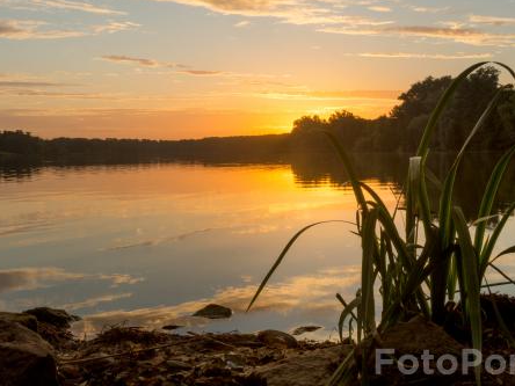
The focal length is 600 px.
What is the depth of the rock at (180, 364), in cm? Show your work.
Edge pixels: (165, 363), (191, 366)
Physical size ≈ 14.2 cm
Size in pixels = √((191 - 165)² + (366 - 363)²) = 26 px
Depth = focal length · physical size / size in pixels = 600 · 14.2 / 26 = 327.7 cm
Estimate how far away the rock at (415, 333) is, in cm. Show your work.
Edge pixels: (377, 346), (463, 347)
Physical size ≈ 35.8 cm
Size in pixels = √((463 - 377)² + (347 - 346)²) = 86 px
Depth = focal length · physical size / size in pixels = 600 · 35.8 / 86 = 249.8 cm
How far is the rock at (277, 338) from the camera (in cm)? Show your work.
Edge pixels: (256, 336), (298, 341)
Physical size ≈ 32.8 cm
Size in pixels = √((298 - 256)² + (341 - 336)²) = 42 px
Depth = focal length · physical size / size in pixels = 600 · 32.8 / 42 = 468.6 cm
